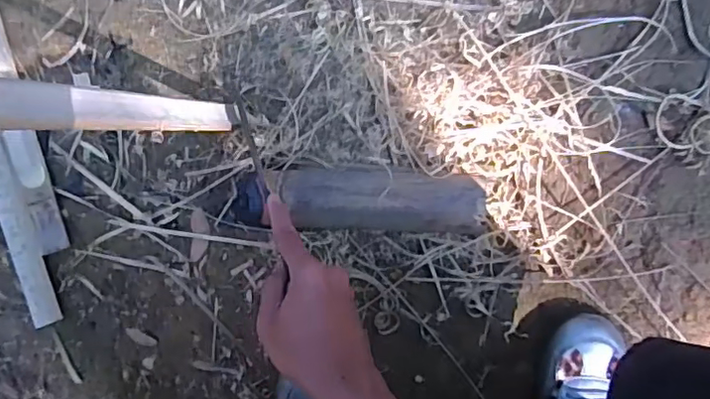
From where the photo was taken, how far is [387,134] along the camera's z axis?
22.96 inches

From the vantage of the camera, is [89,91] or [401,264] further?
[401,264]

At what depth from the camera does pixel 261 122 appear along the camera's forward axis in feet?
1.961

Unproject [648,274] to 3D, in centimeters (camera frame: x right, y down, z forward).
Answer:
(30.4, 7.8, 59.4)

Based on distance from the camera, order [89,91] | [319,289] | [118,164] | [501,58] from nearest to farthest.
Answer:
1. [89,91]
2. [319,289]
3. [501,58]
4. [118,164]

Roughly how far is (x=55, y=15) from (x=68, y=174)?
17.0 centimetres

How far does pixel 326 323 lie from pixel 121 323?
1.069ft

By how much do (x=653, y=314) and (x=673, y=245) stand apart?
7.4cm

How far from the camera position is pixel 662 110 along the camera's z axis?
575mm

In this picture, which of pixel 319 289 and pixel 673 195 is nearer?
pixel 319 289

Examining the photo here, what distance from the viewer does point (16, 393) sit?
62.8 cm

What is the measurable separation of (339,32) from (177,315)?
1.132 feet

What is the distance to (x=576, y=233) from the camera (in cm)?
59.1

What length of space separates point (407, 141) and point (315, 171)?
0.096 metres

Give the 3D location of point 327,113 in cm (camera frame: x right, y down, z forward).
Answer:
(-2.8, -8.9, 59.7)

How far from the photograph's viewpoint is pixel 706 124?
0.561 meters

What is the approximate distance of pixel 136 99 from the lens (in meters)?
0.417

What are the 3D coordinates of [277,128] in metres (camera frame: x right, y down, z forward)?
(-0.081, -0.074, 0.596)

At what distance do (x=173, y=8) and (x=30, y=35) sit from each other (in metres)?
0.158

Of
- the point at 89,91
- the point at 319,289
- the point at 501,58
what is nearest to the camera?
the point at 89,91

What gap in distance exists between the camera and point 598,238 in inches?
22.69

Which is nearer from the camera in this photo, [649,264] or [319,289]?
[319,289]

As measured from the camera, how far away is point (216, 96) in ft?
1.988
